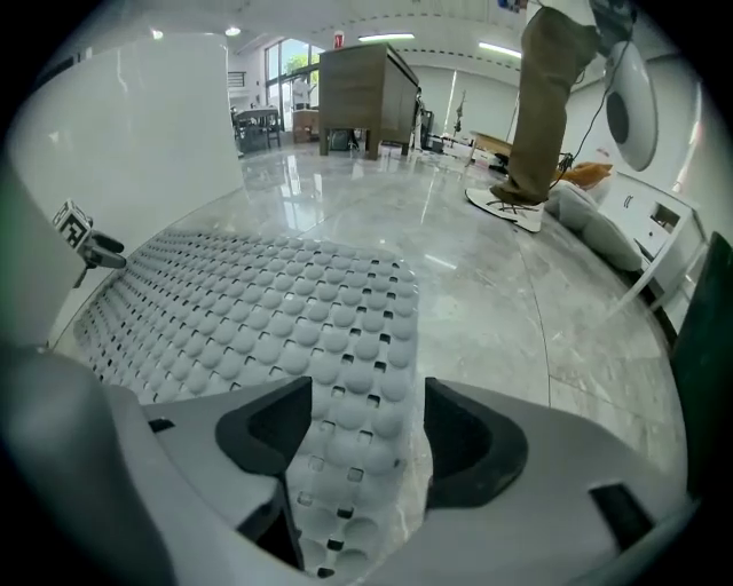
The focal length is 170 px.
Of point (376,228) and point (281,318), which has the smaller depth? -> Point (281,318).
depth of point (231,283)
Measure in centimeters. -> 19.7 cm.
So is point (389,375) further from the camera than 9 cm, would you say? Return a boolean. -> True
